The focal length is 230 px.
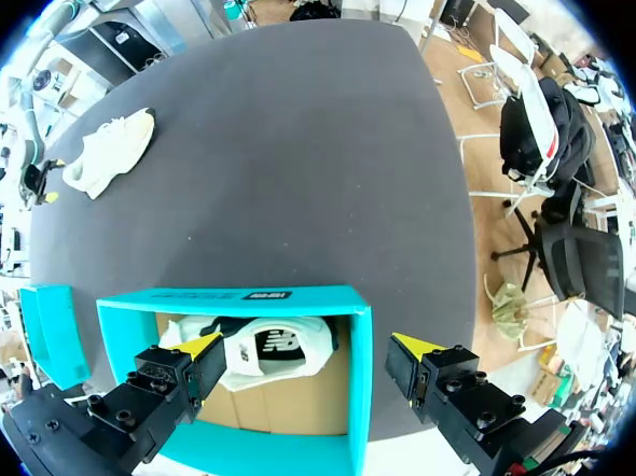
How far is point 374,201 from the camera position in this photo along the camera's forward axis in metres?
0.345

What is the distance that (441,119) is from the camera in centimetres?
35.4

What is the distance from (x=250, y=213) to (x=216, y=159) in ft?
0.408

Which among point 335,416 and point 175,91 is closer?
point 335,416

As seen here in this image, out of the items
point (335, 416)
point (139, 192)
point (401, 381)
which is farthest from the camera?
point (139, 192)

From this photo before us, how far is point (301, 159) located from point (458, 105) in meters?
1.517

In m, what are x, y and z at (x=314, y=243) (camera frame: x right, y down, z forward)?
(-0.006, 0.009, 0.342)

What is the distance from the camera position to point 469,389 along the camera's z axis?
0.051m

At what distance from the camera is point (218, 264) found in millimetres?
343

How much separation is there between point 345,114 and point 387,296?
313 mm

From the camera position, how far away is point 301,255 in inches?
13.42

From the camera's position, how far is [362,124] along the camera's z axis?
0.356 m

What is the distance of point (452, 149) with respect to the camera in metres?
0.349

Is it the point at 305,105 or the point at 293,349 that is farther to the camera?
the point at 305,105

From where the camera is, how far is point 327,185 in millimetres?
349

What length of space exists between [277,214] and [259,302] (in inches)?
6.11

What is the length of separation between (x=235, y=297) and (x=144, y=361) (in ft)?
0.693

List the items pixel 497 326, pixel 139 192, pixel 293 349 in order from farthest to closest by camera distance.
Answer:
1. pixel 497 326
2. pixel 139 192
3. pixel 293 349

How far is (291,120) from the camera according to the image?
35.9 centimetres

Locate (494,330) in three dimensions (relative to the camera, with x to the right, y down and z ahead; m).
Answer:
(1.125, 0.555, 1.031)

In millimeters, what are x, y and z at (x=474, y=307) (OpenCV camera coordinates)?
(286, 120, 327)

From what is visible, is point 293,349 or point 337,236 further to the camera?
point 337,236

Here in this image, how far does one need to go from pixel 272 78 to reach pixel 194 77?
0.678 ft
